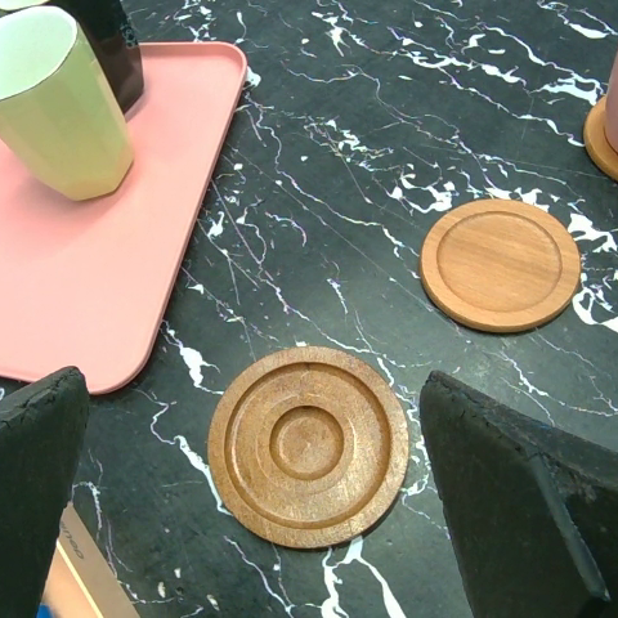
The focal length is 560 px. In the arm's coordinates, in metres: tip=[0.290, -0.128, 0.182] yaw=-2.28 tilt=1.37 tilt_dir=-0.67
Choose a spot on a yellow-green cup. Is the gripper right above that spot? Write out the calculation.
Yellow-green cup: at (31, 83)
Where the gripper would land: (315, 491)
Error right in the picture ≈ -0.143 m
Error up in the picture ≈ 0.214 m
Picture right, in the arm's axes = (cos(yaw), sin(yaw)) = (cos(-2.28), sin(-2.28)) = (-0.651, -0.759)
Picture up, in the arm's axes = (-sin(yaw), cos(yaw)) = (0.759, -0.651)
Move = error right * picture right + error up * picture up = -0.143 * (-0.651, -0.759) + 0.214 * (0.759, -0.651) = (0.256, -0.031) m
Goal = tip + move = (0.290, -0.128) + (0.256, -0.031) = (0.546, -0.159) m
Distance to move = sqrt(0.256^2 + (-0.031)^2) = 0.258 m
Lined up (within 0.02 m)? 0.258 >= 0.02, so no
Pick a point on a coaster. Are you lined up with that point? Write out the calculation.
Coaster: at (307, 440)
Where the gripper would land: (315, 491)
Error right in the picture ≈ -0.004 m
Error up in the picture ≈ 0.027 m
Picture right, in the arm's axes = (cos(yaw), sin(yaw)) = (cos(-2.28), sin(-2.28)) = (-0.651, -0.759)
Picture up, in the arm's axes = (-sin(yaw), cos(yaw)) = (0.759, -0.651)
Move = error right * picture right + error up * picture up = -0.004 * (-0.651, -0.759) + 0.027 * (0.759, -0.651) = (0.023, -0.015) m
Goal = tip + move = (0.290, -0.128) + (0.023, -0.015) = (0.313, -0.143) m
Distance to move = sqrt(0.023^2 + (-0.015)^2) = 0.027 m
Lined up (within 0.02 m)? 0.027 >= 0.02, so no
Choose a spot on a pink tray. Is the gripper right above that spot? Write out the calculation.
Pink tray: at (31, 290)
Where the gripper would land: (315, 491)
Error right in the picture ≈ -0.196 m
Error up in the picture ≈ 0.145 m
Picture right, in the arm's axes = (cos(yaw), sin(yaw)) = (cos(-2.28), sin(-2.28)) = (-0.651, -0.759)
Picture up, in the arm's axes = (-sin(yaw), cos(yaw)) = (0.759, -0.651)
Move = error right * picture right + error up * picture up = -0.196 * (-0.651, -0.759) + 0.145 * (0.759, -0.651) = (0.238, 0.054) m
Goal = tip + move = (0.290, -0.128) + (0.238, 0.054) = (0.528, -0.074) m
Distance to move = sqrt(0.238^2 + 0.054^2) = 0.244 m
Lined up (within 0.02 m)? 0.244 >= 0.02, so no
